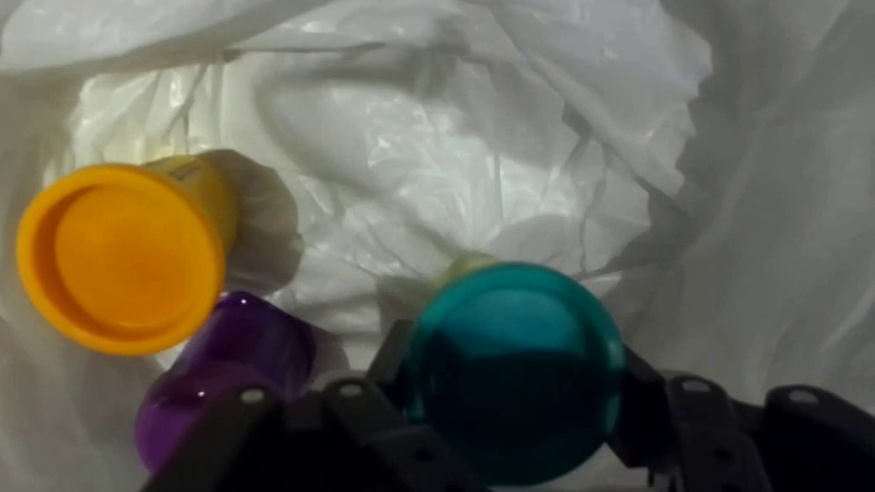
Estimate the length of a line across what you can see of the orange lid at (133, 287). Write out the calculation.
True size ~ 5.0 cm
Edge pixels: (120, 164), (141, 355)
Size in the image = sqrt((141 - 120)**2 + (355 - 164)**2) = 192 px
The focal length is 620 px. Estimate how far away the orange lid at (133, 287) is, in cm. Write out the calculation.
Depth = focal length * true size / size in the image = 620 * 5.0 / 192 = 16.1 cm
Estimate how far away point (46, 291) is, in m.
0.159
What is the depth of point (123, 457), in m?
0.214
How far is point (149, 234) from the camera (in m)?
0.157
